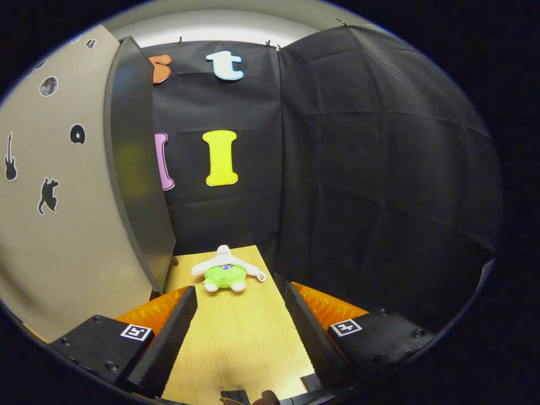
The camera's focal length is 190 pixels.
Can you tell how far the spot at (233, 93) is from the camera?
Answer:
I'd estimate 756 millimetres.
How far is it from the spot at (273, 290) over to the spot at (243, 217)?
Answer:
Best guess: 522 millimetres.
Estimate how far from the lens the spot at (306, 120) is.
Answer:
Its depth is about 793 millimetres.
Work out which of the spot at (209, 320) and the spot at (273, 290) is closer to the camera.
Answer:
Should be the spot at (209, 320).
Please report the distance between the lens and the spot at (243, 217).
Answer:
Maybe 978 millimetres.
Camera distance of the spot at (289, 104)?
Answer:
Maybe 839 millimetres.
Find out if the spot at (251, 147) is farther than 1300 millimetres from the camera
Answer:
Nope.
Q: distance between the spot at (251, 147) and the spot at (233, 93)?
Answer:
Estimated: 351 millimetres.
